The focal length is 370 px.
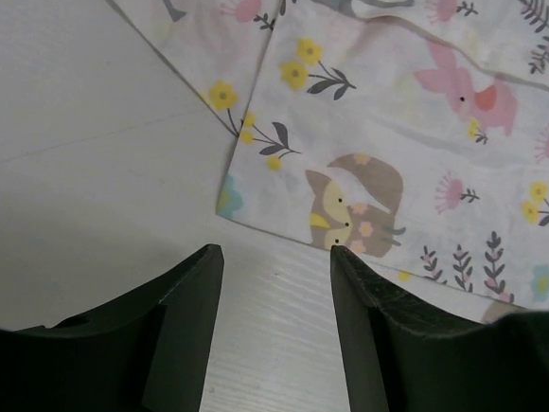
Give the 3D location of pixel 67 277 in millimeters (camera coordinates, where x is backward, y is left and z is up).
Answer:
(-172, 95, -33)

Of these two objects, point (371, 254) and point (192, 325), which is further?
point (371, 254)

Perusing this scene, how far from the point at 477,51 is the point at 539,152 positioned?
0.248 ft

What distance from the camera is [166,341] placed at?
0.084 metres

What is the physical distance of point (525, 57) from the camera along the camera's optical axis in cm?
22.6

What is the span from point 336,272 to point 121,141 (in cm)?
11.8

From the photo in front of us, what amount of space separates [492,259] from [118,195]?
0.216 m

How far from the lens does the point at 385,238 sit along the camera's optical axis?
0.207 metres

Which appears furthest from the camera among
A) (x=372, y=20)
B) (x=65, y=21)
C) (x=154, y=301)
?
(x=372, y=20)

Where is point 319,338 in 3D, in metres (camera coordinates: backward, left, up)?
(-0.200, -0.025, -0.072)

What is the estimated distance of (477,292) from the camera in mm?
220

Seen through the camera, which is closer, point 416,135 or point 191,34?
point 191,34

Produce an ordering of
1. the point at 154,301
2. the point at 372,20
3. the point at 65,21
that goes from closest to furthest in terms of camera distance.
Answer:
the point at 154,301, the point at 65,21, the point at 372,20

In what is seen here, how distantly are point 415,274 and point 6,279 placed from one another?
205mm

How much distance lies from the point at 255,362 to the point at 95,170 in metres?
0.124

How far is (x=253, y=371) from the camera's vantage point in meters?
0.192

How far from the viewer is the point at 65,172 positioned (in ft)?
0.564

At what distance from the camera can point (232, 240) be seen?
189 millimetres

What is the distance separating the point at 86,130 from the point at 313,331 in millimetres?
151

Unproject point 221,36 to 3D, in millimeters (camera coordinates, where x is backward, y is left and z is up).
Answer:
(-188, 27, 85)

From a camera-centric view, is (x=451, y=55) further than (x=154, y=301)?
Yes

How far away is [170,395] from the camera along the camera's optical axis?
8.7cm

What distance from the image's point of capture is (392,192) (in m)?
0.207
